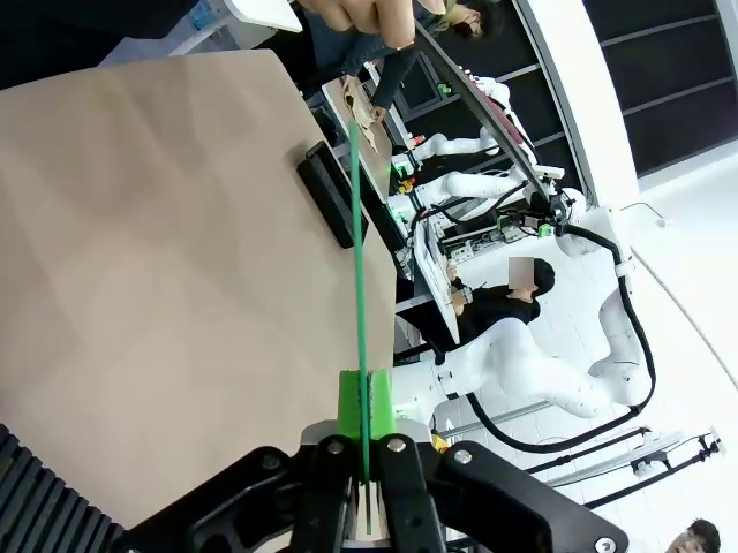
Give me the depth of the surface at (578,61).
around 145.8in

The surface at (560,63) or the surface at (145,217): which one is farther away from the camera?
the surface at (560,63)

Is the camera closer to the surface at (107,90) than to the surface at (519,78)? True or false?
true

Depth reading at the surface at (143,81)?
around 13.5in

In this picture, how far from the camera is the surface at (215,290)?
around 14.2in

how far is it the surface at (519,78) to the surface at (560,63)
around 22.2in

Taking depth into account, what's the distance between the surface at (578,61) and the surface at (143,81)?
around 186.5in

